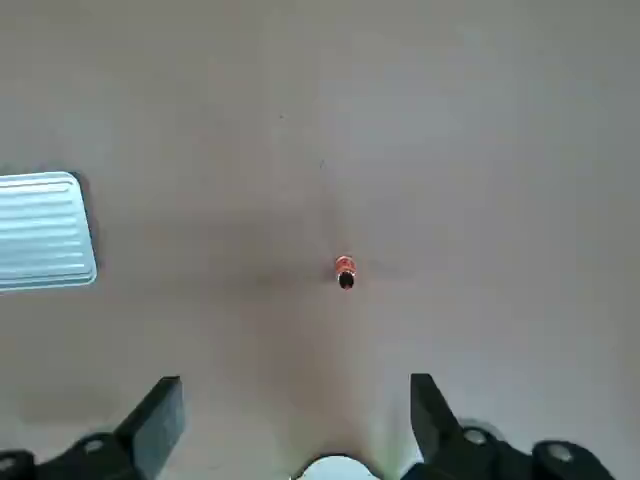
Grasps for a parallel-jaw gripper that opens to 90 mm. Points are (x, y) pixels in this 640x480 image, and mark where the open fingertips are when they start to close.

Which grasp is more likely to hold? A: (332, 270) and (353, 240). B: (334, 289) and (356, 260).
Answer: B

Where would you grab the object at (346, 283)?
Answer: [[332, 276], [358, 274]]

